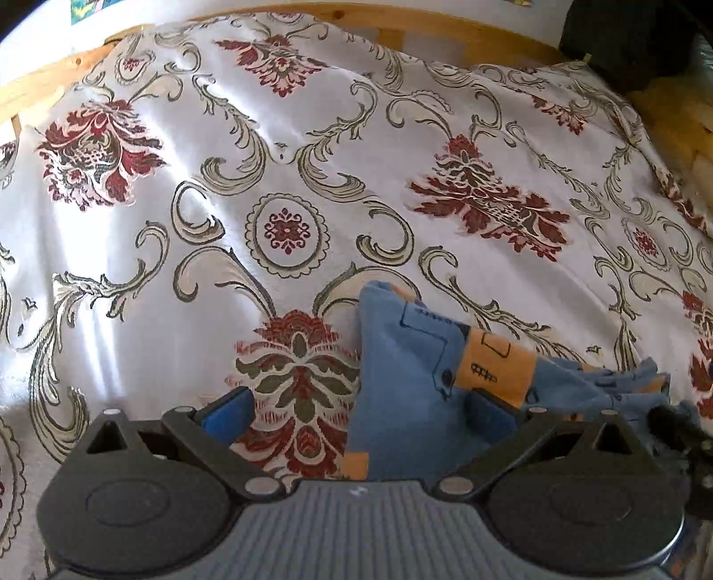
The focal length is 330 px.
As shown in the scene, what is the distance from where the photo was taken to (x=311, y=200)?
0.850 ft

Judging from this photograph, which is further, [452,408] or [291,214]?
[291,214]

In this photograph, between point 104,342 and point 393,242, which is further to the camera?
point 393,242

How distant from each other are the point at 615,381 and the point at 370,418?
0.142 m

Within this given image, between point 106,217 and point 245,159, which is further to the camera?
point 245,159

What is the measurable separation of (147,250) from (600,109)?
647mm

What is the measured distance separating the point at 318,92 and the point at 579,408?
36.7 centimetres

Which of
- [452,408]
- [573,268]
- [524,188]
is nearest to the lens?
[452,408]

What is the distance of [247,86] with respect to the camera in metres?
0.288

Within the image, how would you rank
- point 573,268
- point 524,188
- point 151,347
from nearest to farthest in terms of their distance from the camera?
1. point 151,347
2. point 573,268
3. point 524,188

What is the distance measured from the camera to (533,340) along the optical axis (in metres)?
0.191

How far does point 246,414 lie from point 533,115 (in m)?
0.462

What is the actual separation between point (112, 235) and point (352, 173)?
0.214m

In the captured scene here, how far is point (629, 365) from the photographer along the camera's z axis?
16.8 centimetres

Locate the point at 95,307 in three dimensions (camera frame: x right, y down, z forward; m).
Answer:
(-0.155, -0.001, 0.149)

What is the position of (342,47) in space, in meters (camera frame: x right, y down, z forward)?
(-0.023, -0.373, 0.361)

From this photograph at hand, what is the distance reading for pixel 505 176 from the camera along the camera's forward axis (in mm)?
329

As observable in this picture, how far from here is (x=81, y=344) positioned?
0.133m

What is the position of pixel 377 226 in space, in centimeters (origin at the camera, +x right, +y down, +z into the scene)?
(1.4, -6.5, 25.2)

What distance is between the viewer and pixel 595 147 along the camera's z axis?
0.329m

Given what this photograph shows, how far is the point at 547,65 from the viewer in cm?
49.3

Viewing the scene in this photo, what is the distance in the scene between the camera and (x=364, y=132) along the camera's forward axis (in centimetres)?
31.2

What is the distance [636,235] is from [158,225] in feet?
1.543
